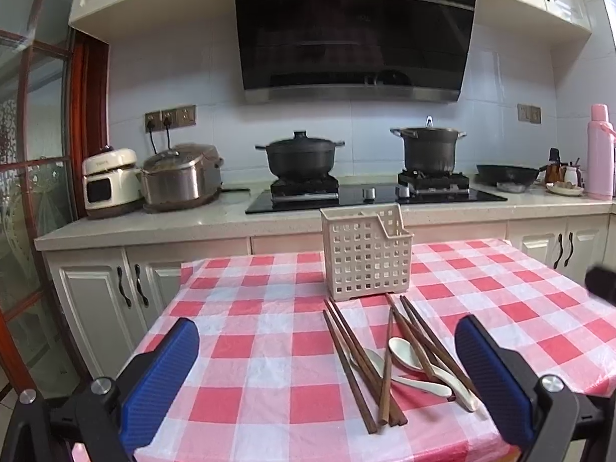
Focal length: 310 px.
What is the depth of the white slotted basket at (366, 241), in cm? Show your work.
Physical span ≈ 14.9 cm
Opposite edges: (324, 255), (411, 248)
Apparent span = √((411 - 324)² + (255 - 248)²) = 87 px
Depth = focal length · physical span / apparent span = 310 · 14.9 / 87 = 53.1 cm
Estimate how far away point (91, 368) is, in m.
0.859
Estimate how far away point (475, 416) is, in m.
0.255
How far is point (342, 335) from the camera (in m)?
0.418
